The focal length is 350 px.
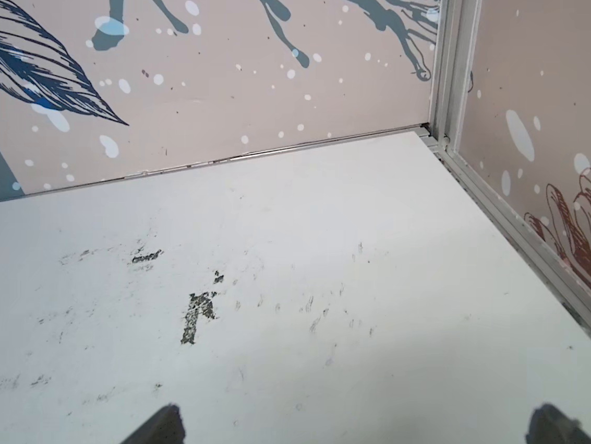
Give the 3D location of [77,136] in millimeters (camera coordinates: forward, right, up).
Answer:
(485, -258, 98)

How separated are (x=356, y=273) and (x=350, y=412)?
0.111 metres

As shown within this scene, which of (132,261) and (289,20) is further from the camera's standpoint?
(289,20)

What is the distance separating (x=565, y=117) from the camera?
0.960ft

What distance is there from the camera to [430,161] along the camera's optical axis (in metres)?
0.416

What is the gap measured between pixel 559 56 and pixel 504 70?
84 mm

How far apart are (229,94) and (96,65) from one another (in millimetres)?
143

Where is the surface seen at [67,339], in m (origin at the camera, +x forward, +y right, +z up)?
(0.305, -0.169, -0.084)

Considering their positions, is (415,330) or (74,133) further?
(74,133)

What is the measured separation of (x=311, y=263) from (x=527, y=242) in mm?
254

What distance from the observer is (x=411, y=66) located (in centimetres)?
47.0

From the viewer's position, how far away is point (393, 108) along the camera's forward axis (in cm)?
50.3

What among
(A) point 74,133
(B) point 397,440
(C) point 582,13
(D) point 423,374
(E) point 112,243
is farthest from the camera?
(A) point 74,133

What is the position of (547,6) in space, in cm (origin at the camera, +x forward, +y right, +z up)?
(29.0, 23.6, 18.9)

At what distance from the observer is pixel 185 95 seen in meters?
0.472

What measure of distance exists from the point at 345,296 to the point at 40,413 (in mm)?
216

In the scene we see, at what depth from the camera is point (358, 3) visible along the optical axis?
1.393ft

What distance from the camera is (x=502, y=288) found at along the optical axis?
0.268 meters

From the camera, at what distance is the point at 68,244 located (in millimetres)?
393

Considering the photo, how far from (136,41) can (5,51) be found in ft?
0.415

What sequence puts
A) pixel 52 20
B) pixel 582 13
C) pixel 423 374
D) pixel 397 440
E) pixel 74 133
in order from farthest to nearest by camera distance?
pixel 74 133
pixel 52 20
pixel 582 13
pixel 423 374
pixel 397 440

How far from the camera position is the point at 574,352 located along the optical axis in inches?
8.65
